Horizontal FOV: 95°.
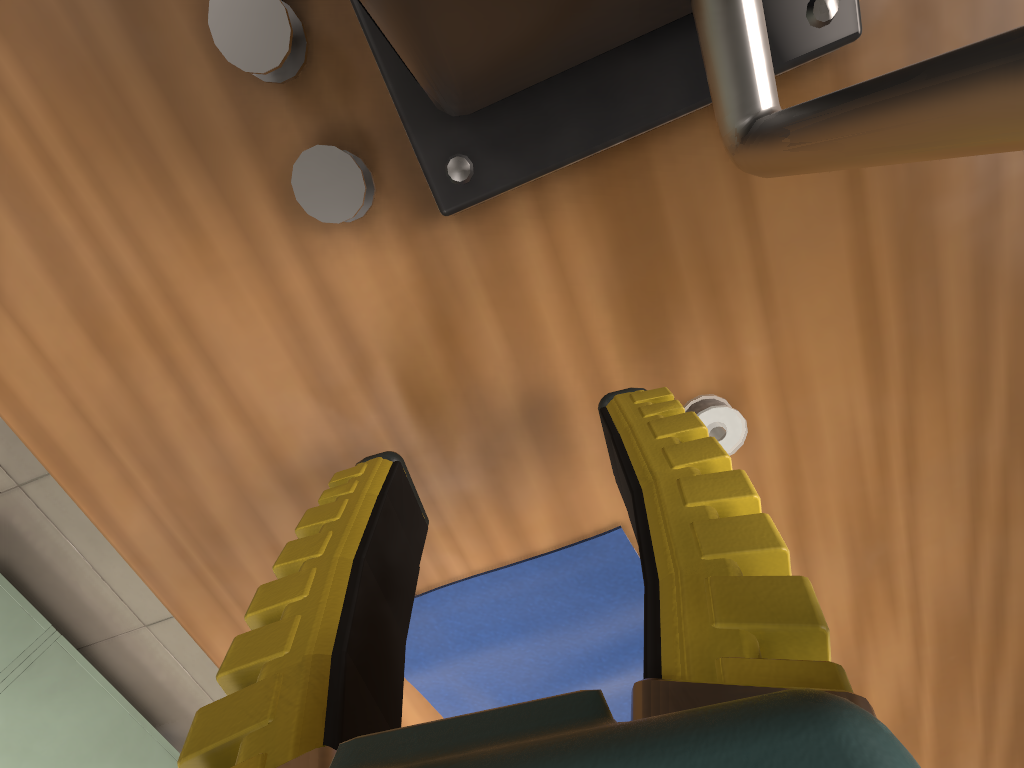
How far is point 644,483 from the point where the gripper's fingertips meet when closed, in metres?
0.053

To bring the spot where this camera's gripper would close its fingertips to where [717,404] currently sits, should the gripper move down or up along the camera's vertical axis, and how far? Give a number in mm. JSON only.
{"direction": "up", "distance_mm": 19}

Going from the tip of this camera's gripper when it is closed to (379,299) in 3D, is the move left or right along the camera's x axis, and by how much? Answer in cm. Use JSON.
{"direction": "left", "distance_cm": 4.3}

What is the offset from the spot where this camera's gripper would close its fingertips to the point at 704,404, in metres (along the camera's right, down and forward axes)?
(0.068, -0.019, 0.026)

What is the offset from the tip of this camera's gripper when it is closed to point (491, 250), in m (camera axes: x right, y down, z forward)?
(-0.006, -0.069, 0.012)

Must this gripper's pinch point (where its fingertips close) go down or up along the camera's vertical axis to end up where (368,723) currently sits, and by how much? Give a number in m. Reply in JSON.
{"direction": "down", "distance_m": 0.028}

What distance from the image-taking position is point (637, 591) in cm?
19.7

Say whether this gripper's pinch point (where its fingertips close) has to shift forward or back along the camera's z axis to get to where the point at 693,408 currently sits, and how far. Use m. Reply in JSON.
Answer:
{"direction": "forward", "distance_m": 0.028}

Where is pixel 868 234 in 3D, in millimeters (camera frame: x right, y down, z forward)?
(114, -48, 149)

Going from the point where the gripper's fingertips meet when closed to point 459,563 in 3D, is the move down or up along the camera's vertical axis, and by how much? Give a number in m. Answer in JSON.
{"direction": "down", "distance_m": 0.048}

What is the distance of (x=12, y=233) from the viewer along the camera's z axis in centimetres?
14.7

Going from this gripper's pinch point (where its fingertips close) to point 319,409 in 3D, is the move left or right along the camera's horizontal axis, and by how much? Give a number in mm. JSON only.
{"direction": "left", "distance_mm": 69}

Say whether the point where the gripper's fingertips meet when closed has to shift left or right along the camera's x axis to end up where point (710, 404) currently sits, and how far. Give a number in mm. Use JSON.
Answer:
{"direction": "right", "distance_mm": 70}

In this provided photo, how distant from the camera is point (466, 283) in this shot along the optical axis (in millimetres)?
154

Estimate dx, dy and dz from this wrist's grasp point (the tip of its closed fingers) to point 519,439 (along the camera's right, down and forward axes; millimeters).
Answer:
(3, -5, 36)

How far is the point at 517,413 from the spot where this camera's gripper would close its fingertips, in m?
0.036

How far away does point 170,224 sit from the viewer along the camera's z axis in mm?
146
